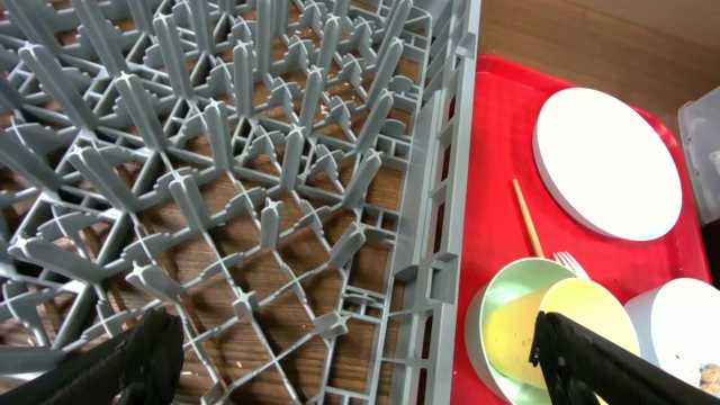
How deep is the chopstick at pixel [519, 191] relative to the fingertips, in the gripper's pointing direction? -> Roughly 260 mm.
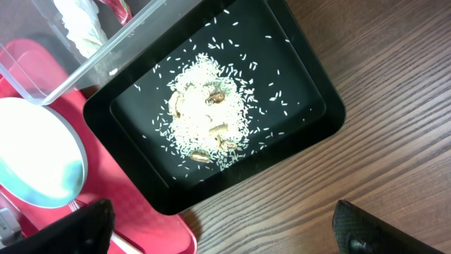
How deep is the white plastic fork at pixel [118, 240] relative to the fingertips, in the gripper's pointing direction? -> Roughly 194 mm.
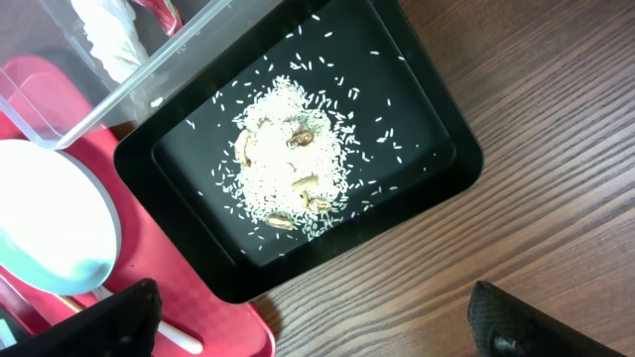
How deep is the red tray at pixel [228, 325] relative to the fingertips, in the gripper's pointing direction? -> Roughly 193 mm.
